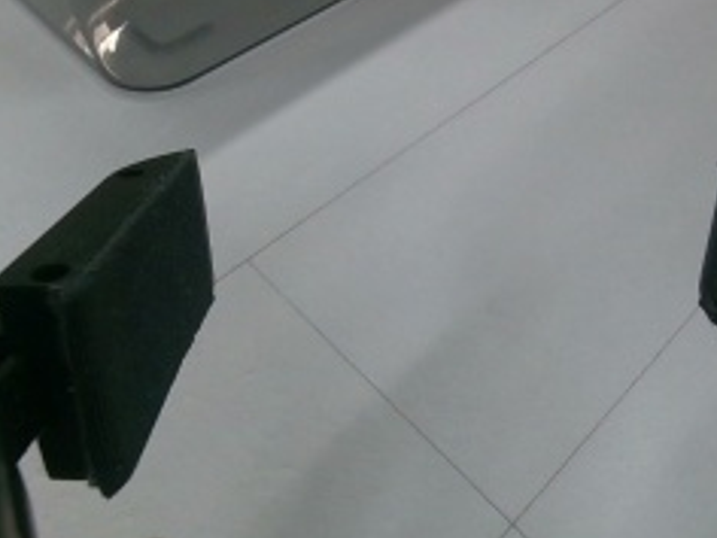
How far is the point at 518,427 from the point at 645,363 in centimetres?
3.7

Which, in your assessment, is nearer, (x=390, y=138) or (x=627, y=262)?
(x=627, y=262)

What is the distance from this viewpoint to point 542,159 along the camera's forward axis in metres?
0.195

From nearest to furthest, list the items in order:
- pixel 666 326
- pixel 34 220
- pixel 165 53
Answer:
pixel 666 326 → pixel 34 220 → pixel 165 53

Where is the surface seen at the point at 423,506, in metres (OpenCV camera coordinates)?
(0.014, 0.050, 0.140)

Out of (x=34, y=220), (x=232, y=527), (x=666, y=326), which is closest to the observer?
(x=232, y=527)

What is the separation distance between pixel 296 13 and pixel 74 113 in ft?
0.260

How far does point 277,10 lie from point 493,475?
0.538 ft

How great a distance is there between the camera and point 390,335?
0.535 feet

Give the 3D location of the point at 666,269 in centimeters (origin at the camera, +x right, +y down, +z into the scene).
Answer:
(8.4, 0.0, 17.3)

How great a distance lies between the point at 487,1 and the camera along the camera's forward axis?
238 mm

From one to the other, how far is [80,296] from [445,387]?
0.332 ft

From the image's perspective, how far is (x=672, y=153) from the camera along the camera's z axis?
0.195 metres

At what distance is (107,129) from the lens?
204mm

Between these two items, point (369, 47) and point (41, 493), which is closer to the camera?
point (41, 493)

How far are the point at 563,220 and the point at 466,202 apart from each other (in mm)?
28

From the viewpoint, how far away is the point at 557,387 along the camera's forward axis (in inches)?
6.06

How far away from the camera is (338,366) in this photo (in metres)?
0.159

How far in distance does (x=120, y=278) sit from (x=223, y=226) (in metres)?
0.106

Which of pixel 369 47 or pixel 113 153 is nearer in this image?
pixel 113 153

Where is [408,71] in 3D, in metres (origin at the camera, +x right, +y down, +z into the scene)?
(0.017, -0.066, 0.217)

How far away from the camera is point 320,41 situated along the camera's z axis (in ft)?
0.740

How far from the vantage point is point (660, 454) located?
0.473 feet
